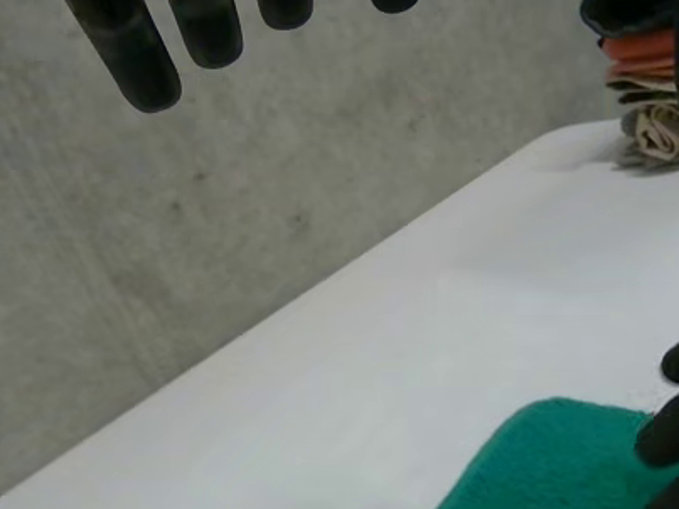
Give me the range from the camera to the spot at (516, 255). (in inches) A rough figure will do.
23 inches.

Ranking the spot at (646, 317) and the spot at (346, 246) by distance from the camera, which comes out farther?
The spot at (346, 246).

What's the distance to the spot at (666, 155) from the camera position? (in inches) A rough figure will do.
23 inches.

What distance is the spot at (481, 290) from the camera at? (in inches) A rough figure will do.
22 inches.

